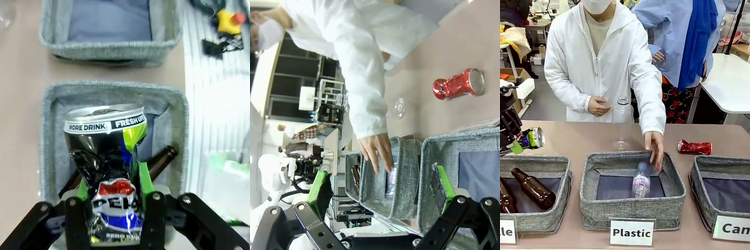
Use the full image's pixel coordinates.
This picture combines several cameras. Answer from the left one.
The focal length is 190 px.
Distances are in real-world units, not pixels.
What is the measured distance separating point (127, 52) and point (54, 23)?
0.15 m

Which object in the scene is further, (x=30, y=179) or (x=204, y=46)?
(x=204, y=46)

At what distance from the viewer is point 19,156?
0.32 m

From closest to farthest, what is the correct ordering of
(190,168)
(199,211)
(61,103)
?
(199,211)
(61,103)
(190,168)

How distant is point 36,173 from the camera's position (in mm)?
325

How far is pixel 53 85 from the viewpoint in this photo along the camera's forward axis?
0.828ft

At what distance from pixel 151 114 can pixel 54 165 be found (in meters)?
0.20

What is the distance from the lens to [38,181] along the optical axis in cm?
32.6

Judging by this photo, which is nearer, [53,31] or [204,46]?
[53,31]

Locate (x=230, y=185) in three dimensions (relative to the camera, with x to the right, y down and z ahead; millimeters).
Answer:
(301, 167, 461)

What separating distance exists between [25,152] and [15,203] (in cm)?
11.3

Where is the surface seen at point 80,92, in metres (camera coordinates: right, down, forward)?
(-0.069, -0.051, 0.292)

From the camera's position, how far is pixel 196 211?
0.09 meters

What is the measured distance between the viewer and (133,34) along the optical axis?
0.35 m

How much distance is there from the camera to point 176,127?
1.080 feet

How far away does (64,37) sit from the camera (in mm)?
323

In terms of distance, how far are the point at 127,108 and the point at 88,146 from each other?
33 millimetres
